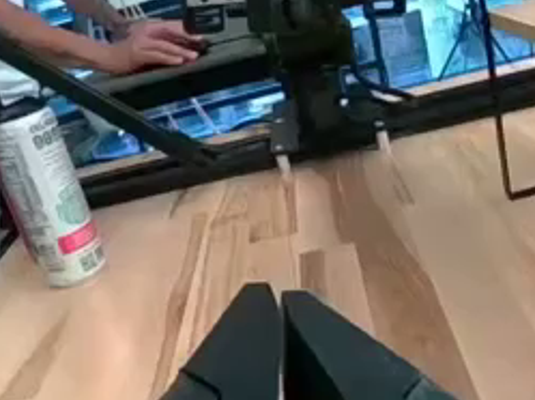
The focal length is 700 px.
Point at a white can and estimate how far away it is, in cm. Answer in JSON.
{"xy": [44, 192], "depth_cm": 58.3}
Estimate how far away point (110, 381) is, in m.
0.46
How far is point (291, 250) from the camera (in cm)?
56.8
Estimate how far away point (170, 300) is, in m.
0.54
